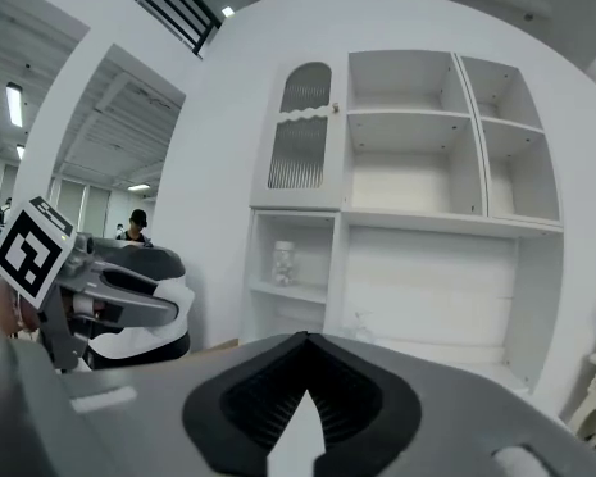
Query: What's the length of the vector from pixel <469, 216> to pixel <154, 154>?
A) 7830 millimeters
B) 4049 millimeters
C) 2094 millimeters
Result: B) 4049 millimeters
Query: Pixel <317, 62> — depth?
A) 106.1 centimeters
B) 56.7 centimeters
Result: B) 56.7 centimeters
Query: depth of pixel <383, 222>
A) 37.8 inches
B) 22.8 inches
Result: B) 22.8 inches
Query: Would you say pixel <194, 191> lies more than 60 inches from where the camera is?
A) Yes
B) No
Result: B) No
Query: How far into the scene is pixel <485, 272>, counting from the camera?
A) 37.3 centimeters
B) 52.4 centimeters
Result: B) 52.4 centimeters
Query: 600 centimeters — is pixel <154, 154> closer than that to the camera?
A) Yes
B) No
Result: A) Yes
